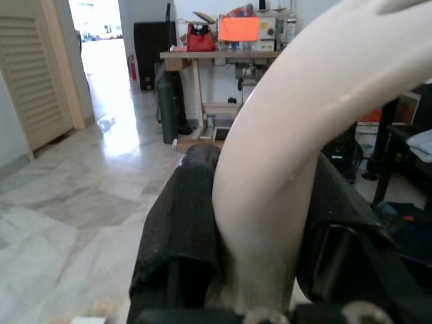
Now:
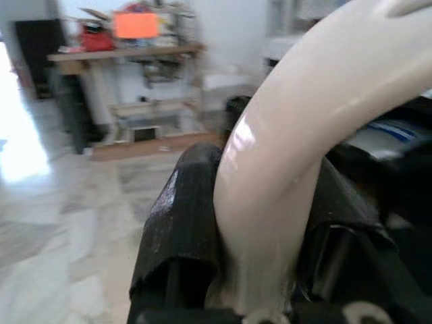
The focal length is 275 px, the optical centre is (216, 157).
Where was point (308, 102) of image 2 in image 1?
moved
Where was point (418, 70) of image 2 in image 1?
on the gripper
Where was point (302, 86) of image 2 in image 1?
moved
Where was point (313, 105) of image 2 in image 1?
moved
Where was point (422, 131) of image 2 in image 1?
out of view
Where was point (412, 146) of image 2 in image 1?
out of view
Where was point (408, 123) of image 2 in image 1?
out of view
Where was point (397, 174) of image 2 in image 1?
out of view
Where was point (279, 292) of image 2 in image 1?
on the gripper
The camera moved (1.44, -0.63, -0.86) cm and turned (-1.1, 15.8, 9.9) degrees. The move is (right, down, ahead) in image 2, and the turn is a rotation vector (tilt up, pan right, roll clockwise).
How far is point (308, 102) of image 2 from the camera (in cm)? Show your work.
In image 1: it moved, so can't triangulate
Estimated depth: about 6.9 cm
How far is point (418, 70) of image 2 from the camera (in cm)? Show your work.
In image 1: it moves with the camera, so can't triangulate
Estimated depth: about 6.0 cm
